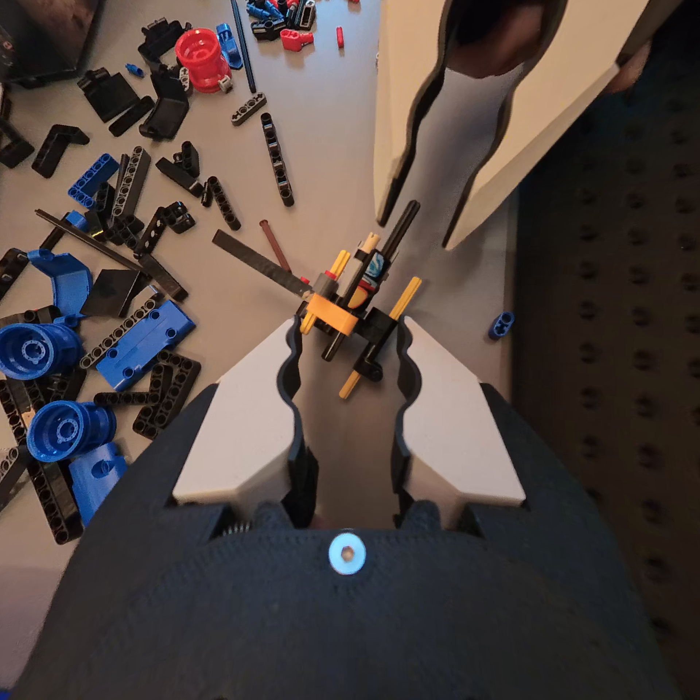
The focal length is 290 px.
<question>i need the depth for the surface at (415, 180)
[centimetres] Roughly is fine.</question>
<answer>19</answer>
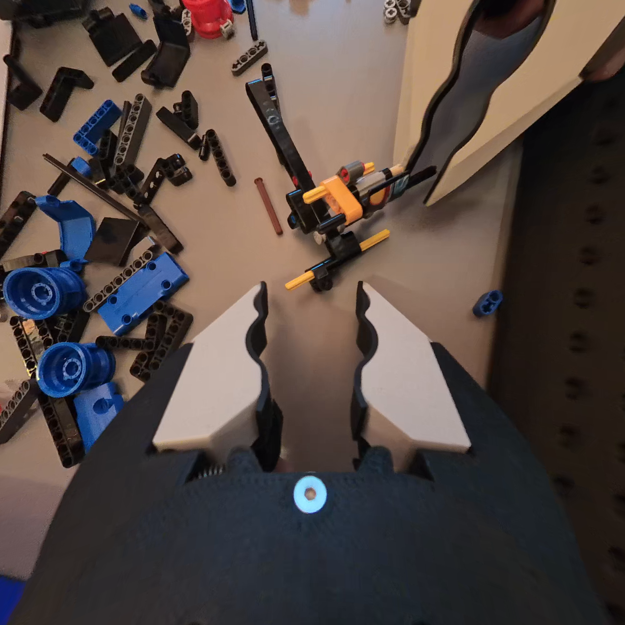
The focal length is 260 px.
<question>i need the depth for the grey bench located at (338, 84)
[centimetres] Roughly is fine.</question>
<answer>18</answer>
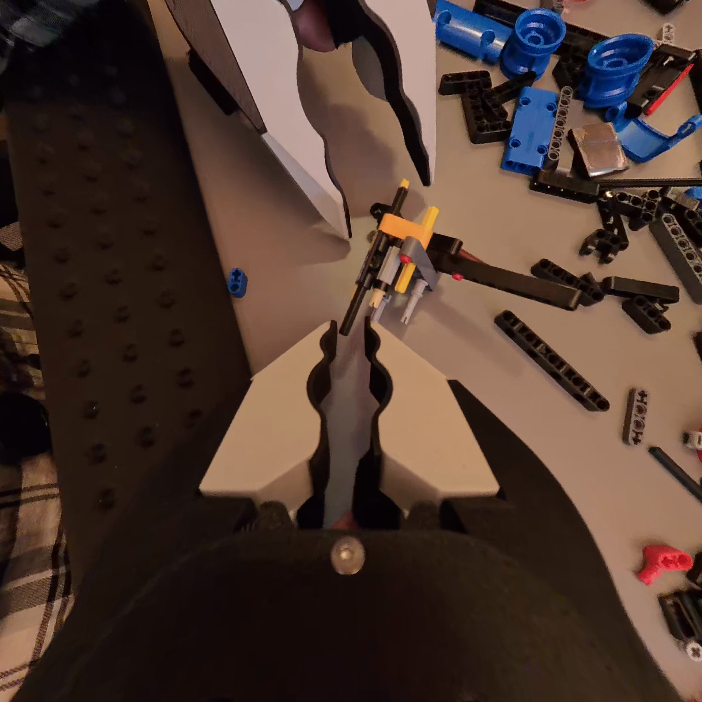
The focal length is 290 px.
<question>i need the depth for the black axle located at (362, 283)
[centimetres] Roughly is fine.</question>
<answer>14</answer>
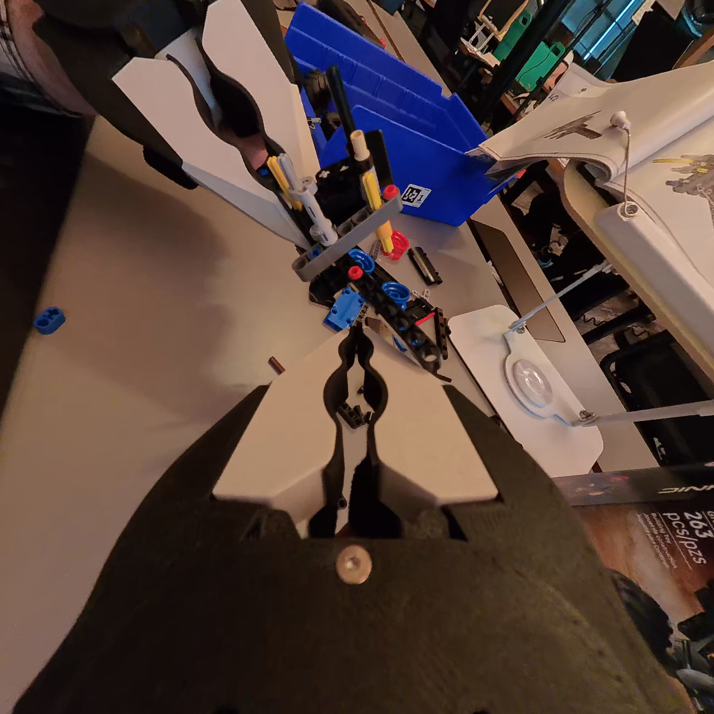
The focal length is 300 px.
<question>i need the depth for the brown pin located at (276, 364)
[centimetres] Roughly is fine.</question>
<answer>23</answer>
